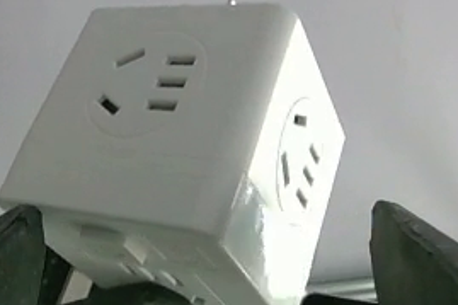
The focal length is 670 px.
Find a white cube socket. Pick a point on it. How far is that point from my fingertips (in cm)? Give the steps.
Where the fingertips would meet: pixel (203, 216), depth ≈ 14.9 cm
White cube socket: pixel (177, 162), depth ≈ 14.3 cm
Ahead = object depth - fingertip depth = 14.3 - 14.9 = -0.6 cm
Right of the fingertips ≈ -0.6 cm
Down from the fingertips ≈ -1.2 cm
Straight-line distance = √(ahead² + right² + down²) = √((-0.6)² + (-0.6)² + (-1.2)²) = 1.5 cm
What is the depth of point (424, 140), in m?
0.931
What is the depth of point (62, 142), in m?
0.160
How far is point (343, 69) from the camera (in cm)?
88.2
